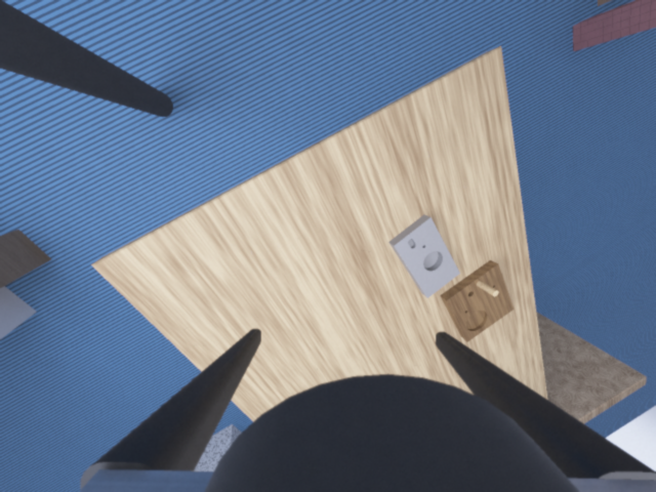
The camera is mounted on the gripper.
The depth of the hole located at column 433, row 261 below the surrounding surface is 1.2 centimetres.
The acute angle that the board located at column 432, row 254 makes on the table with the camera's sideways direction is 55 degrees.
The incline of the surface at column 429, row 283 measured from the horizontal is 0 degrees.
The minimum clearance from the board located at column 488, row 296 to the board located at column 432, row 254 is 3.2 centimetres.
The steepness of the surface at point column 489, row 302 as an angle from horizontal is 0 degrees.
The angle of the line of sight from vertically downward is 25 degrees.
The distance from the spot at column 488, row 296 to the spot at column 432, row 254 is 15.6 centimetres.
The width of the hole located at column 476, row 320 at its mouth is 4.7 centimetres.
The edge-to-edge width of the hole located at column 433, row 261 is 3.5 centimetres.
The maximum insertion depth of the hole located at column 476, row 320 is 0.6 centimetres.
